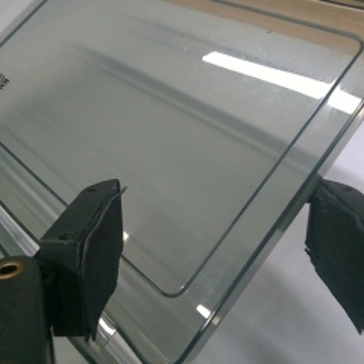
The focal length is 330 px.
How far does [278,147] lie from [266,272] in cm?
6.3

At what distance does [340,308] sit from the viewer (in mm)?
115

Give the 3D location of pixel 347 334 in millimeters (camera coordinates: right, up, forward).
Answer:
(56, -52, 110)

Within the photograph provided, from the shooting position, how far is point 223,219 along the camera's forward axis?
0.14 metres

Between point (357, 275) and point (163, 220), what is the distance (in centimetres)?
8.7

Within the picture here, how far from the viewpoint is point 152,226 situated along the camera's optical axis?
0.14 m

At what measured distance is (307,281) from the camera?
0.12 metres

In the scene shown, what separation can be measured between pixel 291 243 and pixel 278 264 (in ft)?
0.04

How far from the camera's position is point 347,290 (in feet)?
0.25

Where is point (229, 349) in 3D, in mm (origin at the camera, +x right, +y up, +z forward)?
(16, -58, 113)

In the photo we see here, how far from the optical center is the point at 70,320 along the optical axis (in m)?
0.07

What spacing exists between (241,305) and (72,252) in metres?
0.08

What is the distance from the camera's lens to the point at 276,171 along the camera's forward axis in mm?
152

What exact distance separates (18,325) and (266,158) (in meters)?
0.13

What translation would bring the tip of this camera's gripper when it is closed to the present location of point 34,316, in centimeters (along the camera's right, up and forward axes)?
(-3.4, -1.5, -6.0)

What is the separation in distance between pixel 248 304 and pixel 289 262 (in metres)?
0.02

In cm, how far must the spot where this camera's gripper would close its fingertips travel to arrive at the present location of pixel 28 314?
7.0

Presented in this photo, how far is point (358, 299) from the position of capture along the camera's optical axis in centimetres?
7.3

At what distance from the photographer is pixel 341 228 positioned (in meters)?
0.08

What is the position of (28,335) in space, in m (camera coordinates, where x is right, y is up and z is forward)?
(-0.023, -0.023, 0.049)
